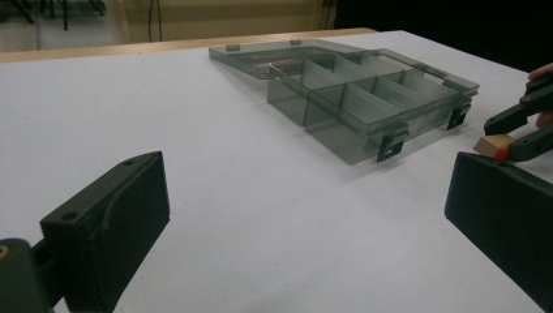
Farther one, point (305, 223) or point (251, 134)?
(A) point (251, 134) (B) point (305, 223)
A
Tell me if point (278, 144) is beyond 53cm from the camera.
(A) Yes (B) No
B
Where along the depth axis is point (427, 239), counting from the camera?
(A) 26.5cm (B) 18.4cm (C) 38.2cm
B
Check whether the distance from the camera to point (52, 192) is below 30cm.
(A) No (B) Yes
B
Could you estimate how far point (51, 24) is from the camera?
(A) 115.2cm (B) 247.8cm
B
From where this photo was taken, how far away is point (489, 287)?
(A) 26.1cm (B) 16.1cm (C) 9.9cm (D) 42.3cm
B
